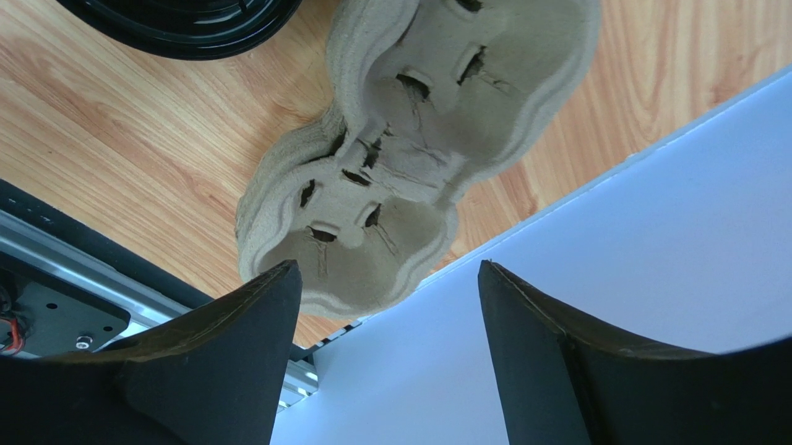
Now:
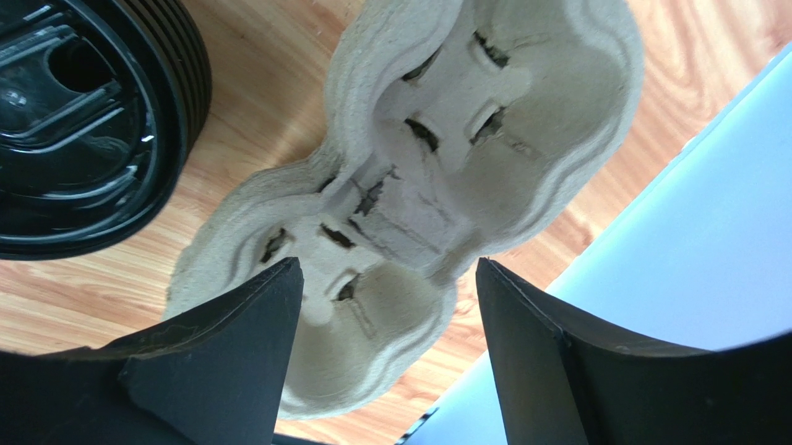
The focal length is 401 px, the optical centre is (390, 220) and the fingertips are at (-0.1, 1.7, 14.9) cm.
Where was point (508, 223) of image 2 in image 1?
[494, 152]
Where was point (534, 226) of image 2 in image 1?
[516, 153]
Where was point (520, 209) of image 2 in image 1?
[503, 140]
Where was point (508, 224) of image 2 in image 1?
[494, 153]
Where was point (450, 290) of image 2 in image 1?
[451, 213]
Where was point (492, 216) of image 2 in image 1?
[480, 148]
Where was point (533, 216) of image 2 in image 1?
[514, 144]
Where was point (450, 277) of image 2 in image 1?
[449, 203]
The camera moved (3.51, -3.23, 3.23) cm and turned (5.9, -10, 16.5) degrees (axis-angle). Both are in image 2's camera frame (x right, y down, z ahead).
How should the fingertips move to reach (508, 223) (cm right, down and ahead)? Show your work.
In image 1: (494, 152)
Lens distortion: small
Without the rotation = (494, 152) rotated by (-5.9, 10, -16.5) degrees = (550, 153)
Disparity in y = 153 − 223 = -70 px
Pixels from centre = 153 − 220 = -67 px
Depth = (focal length × move down − pixels from centre × move ahead) / disparity = (401 × (-3.23) − (-67) × 3.23) / (-70) = (-1295.23 − (-216.41)) / (-70) = -1078.82 / (-70) = 15.4 cm
Right of the camera = (x − centre x) × depth / focal length = (508 − 390) × 15.4 / 401 = 4.5 cm
Down from the camera = (y − centre y) × depth / focal length = (223 − 220) × 15.4 / 401 = 0.1 cm
From the fingertips = (right, down, depth) − fingertips = (4.5, 0.1, 15.4) − (-0.1, 1.7, 14.9) = (4.6, -1.6, 0.5) cm
Between the fingers? no
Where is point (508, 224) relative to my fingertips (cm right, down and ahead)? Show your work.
In image 1: (494, 153)
Lens distortion: small
Without the rotation = (494, 153) rotated by (-5.9, 10, -16.5) degrees = (551, 154)
Disparity in y = 154 − 224 = -70 px
Pixels from centre = 154 − 220 = -66 px
Depth = (focal length × move down − pixels from centre × move ahead) / disparity = (401 × (-3.23) − (-66) × 3.23) / (-70) = (-1295.23 − (-213.18)) / (-70) = -1082.05 / (-70) = 15.5 cm
Right of the camera = (x − centre x) × depth / focal length = (508 − 390) × 15.5 / 401 = 4.6 cm
Down from the camera = (y − centre y) × depth / focal length = (224 − 220) × 15.5 / 401 = 0.2 cm
From the fingertips = (right, down, depth) − fingertips = (4.6, 0.2, 15.5) − (-0.1, 1.7, 14.9) = (4.7, -1.5, 0.6) cm
Between the fingers? no
